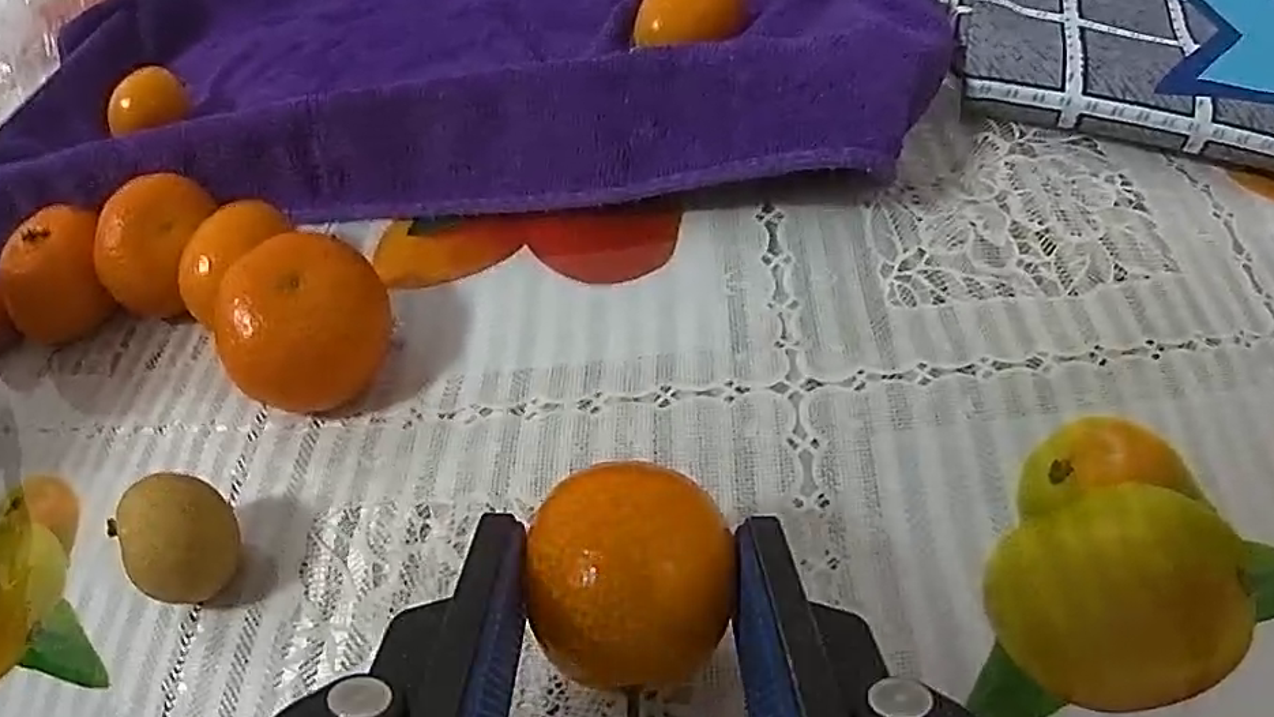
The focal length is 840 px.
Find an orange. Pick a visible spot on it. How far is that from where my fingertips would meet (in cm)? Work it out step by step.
Where the fingertips would meet: at (635, 556), depth ≈ 12.9 cm
Orange: at (630, 554), depth ≈ 10.5 cm
Forward = object depth − fingertip depth = 10.5 − 12.9 = -2.4 cm
Right of the fingertips ≈ -0.1 cm
Down from the fingertips ≈ -0.7 cm
Distance = √(forward² + right² + down²) = √((-2.4)² + (-0.1)² + (-0.7)²) = 2.5 cm
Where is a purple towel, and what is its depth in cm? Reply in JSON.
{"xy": [448, 6], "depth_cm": 33.1}
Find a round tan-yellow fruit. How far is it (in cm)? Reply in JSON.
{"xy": [176, 529], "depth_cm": 13.8}
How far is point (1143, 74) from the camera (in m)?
0.195
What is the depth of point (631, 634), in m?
0.103
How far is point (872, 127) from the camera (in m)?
0.186
